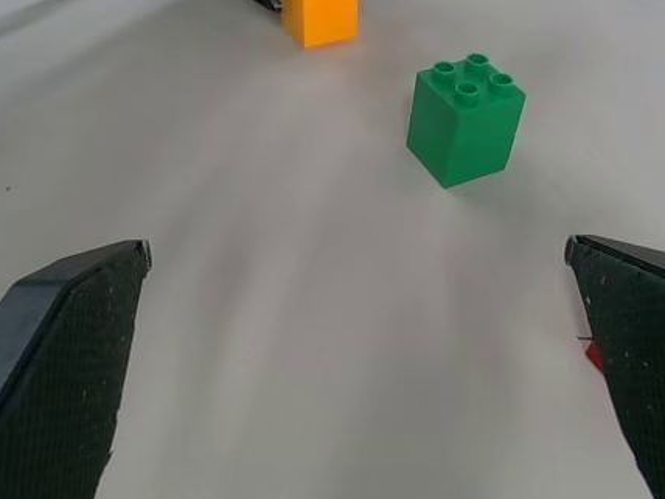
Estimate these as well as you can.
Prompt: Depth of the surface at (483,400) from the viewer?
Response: approx. 0.189 meters

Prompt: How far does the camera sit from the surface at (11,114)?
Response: approx. 0.278 meters

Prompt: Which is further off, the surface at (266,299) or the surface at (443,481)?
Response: the surface at (266,299)

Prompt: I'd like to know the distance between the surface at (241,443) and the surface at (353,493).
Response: approx. 0.035 meters

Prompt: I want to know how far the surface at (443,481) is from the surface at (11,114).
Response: approx. 0.243 meters

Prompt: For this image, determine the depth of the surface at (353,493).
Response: approx. 0.171 meters

